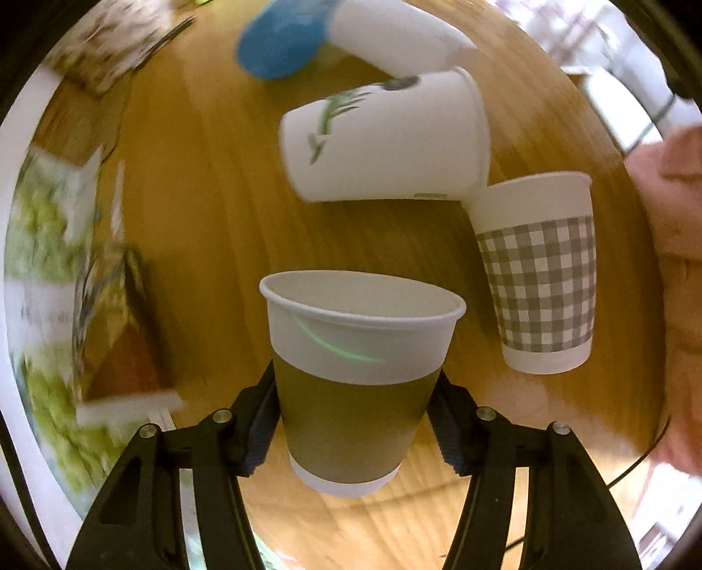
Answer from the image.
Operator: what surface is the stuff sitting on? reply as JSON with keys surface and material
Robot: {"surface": "table", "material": "wood"}
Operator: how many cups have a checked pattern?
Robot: just one
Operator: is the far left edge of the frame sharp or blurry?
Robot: blurry
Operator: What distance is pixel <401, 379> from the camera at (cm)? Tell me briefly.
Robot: About 7.0 cm from the camera.
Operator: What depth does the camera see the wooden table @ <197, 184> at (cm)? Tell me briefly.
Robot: Estimated at 15.9 cm.
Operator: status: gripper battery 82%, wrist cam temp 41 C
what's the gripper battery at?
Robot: 82%
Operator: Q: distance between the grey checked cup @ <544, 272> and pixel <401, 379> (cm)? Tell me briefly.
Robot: Approximately 7.2 cm.
